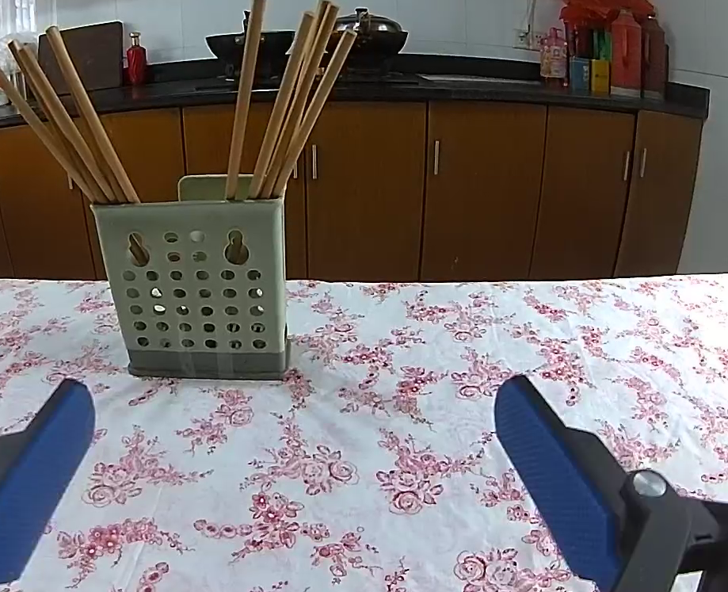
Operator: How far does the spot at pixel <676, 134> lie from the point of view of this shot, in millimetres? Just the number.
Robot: 1469
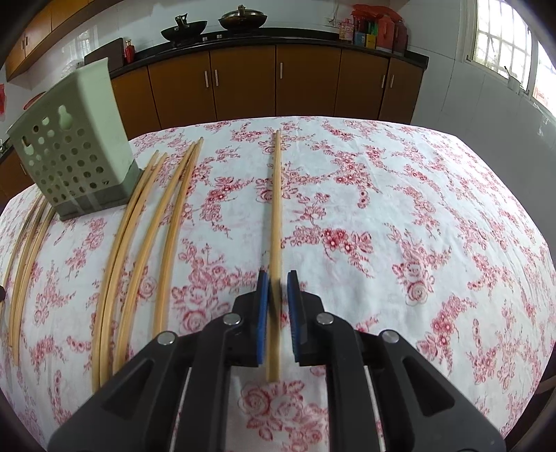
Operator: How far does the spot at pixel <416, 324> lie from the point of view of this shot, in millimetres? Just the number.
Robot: 105
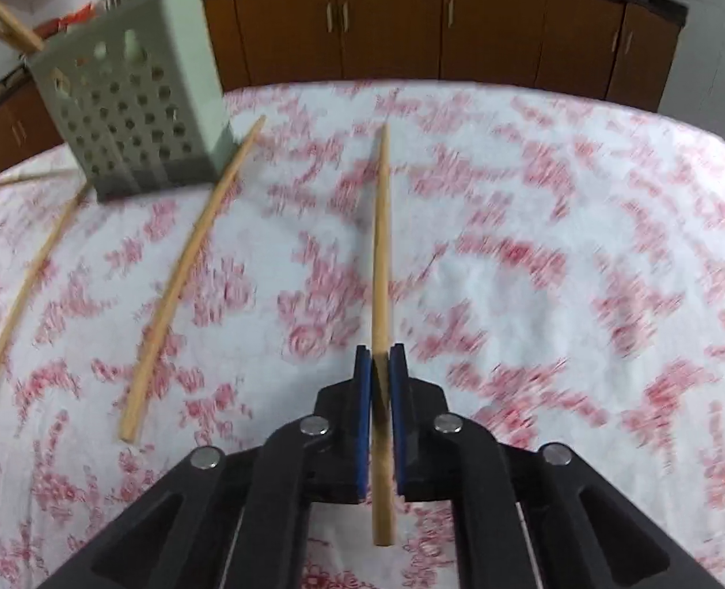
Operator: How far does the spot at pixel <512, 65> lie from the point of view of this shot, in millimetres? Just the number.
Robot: 1070
